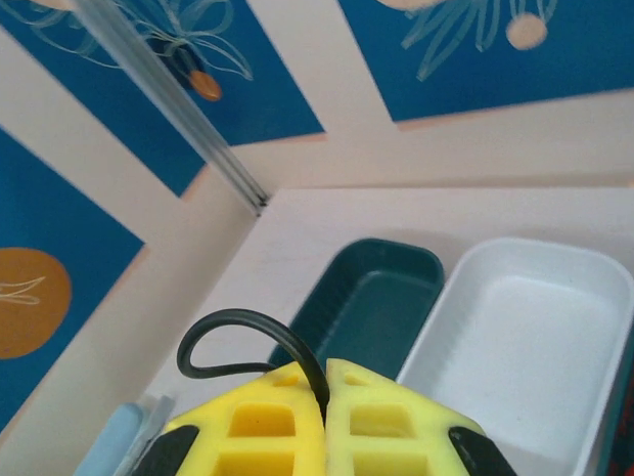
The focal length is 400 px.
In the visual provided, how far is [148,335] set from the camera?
2.430ft

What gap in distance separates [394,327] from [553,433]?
0.202 m

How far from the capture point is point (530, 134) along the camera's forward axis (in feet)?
1.623

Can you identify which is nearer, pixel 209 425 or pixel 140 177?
pixel 209 425

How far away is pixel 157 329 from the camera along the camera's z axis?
75.4 cm

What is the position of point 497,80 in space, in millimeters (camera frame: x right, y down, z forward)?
(208, -181, 458)

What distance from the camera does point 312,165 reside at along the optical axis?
745mm

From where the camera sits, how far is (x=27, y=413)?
597mm

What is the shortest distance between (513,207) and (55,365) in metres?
0.722

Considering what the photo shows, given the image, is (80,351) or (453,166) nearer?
(453,166)

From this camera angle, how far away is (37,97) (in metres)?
0.587

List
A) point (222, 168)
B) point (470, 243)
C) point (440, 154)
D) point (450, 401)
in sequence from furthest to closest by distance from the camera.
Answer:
point (222, 168)
point (440, 154)
point (470, 243)
point (450, 401)

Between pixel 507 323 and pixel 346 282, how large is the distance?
8.43 inches

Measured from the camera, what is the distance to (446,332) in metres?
0.444

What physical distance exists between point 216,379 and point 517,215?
1.616ft

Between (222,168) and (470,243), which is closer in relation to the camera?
(470,243)

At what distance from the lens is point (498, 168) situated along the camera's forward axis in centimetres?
55.9

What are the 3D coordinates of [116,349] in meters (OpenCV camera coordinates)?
(-0.350, 0.194, 0.695)

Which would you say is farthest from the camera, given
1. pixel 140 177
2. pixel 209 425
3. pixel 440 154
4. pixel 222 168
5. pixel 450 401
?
pixel 222 168

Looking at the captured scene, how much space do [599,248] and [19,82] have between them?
0.790m

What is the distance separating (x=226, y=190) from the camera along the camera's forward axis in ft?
2.825

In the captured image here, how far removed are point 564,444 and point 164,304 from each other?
25.85 inches

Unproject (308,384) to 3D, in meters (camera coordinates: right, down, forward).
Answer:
(-0.002, 0.029, 0.078)
